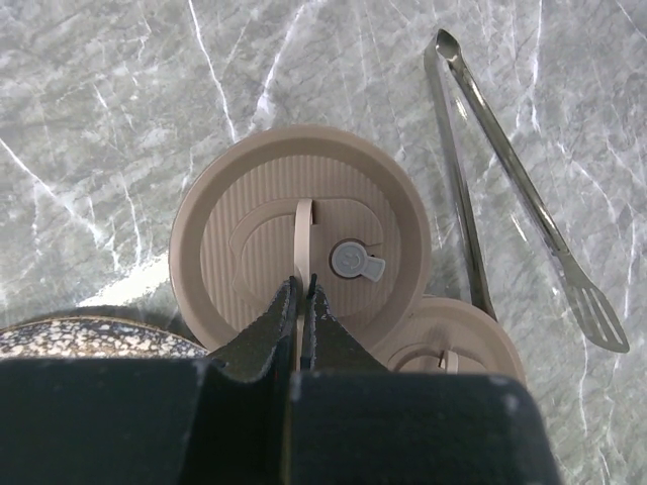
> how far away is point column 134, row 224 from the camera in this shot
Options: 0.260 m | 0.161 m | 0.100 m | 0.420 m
0.260 m
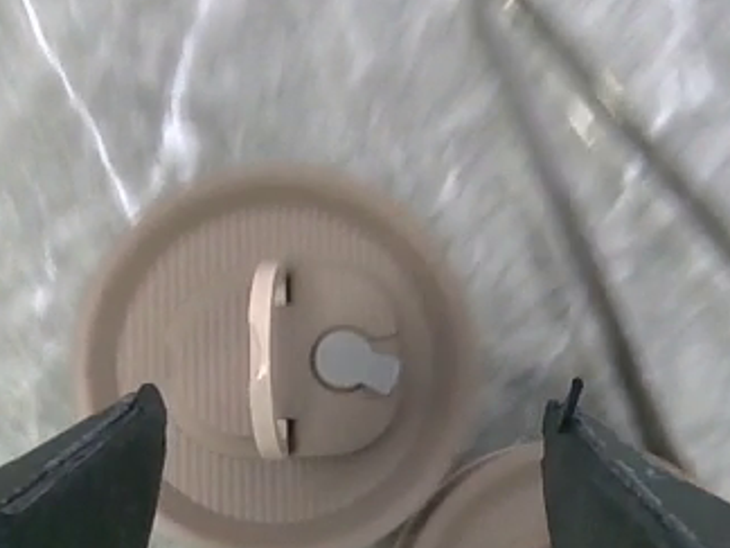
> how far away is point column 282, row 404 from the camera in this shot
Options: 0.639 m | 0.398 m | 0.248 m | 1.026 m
0.248 m
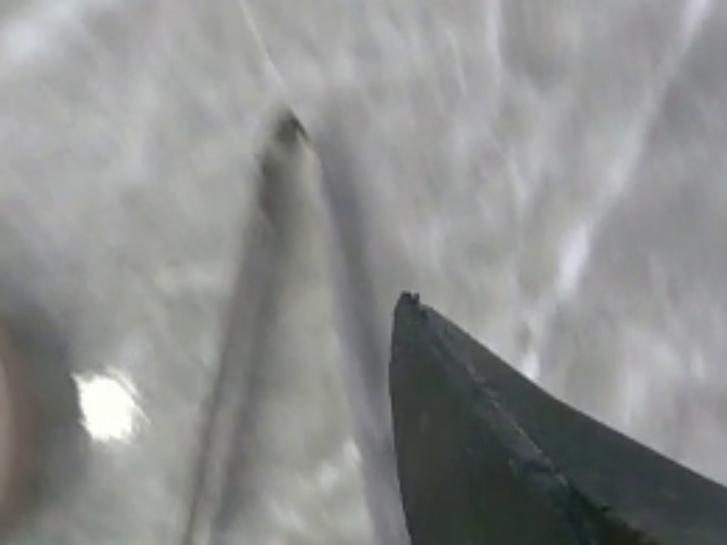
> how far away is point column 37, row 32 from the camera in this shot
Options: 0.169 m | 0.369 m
0.369 m
